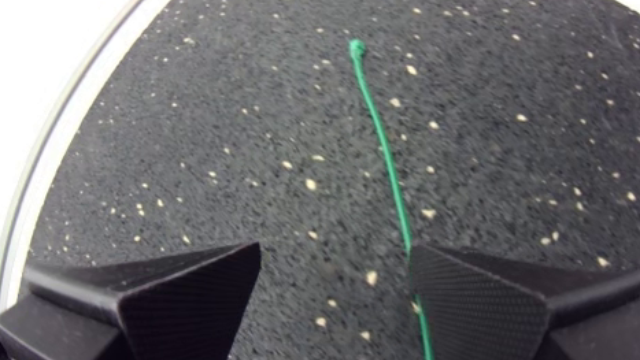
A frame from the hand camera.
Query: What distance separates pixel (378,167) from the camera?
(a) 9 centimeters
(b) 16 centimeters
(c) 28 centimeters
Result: b
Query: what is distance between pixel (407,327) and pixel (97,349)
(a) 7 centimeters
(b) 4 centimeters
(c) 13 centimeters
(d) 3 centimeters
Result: c
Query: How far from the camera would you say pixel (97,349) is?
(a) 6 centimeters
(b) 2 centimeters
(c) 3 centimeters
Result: c
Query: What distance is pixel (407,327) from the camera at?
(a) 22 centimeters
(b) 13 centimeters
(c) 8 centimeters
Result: b
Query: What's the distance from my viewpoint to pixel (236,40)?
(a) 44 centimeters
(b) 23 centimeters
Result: b
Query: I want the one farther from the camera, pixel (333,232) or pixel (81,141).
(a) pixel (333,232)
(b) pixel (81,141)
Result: b
